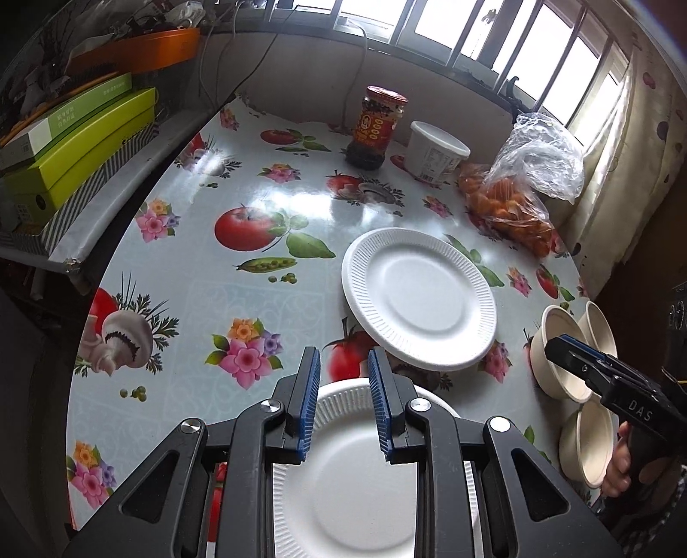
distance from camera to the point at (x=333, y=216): 30.5 cm.
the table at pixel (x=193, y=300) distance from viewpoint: 19.9 cm.
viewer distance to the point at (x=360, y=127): 35.3 cm.
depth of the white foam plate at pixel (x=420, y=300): 26.2 cm.
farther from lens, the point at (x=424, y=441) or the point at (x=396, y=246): The point at (x=396, y=246).
